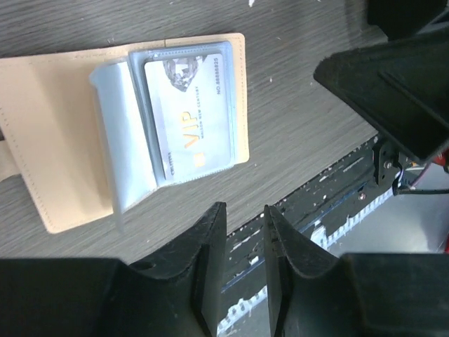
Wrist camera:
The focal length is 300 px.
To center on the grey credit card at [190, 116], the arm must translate left.
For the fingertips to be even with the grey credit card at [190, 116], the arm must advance 84 millimetres.
